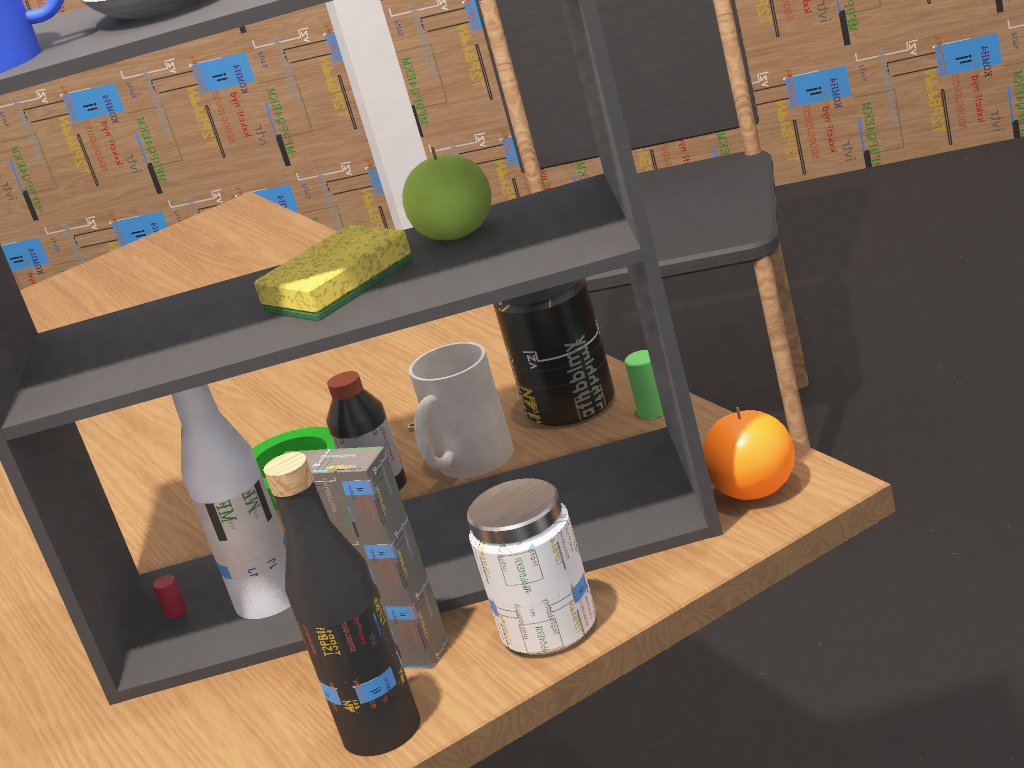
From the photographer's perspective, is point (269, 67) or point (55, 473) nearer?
point (55, 473)

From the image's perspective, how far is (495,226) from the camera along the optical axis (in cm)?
138.8

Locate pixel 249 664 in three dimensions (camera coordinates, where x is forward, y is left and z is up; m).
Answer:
(1.385, 0.212, -0.227)

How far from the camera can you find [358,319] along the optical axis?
4.225 ft

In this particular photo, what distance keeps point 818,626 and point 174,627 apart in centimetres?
127.2

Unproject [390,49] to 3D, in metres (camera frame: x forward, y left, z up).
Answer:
(3.968, 0.281, 0.775)

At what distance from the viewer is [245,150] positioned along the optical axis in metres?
4.130

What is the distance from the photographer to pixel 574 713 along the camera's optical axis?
8.030ft

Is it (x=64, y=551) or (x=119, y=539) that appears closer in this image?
(x=64, y=551)

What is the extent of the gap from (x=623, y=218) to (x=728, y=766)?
1.144 meters

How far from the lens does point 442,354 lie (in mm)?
1592

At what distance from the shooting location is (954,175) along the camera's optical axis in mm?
3813

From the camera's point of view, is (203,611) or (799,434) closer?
(203,611)

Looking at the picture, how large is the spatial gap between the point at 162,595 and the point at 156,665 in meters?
0.071

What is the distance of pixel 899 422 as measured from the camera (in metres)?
2.930

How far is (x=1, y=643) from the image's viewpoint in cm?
152.3

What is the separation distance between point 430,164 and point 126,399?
301mm

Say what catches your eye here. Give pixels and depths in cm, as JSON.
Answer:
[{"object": "jar", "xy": [556, 354], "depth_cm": 157.5}, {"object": "mug", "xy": [459, 411], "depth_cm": 154.2}]
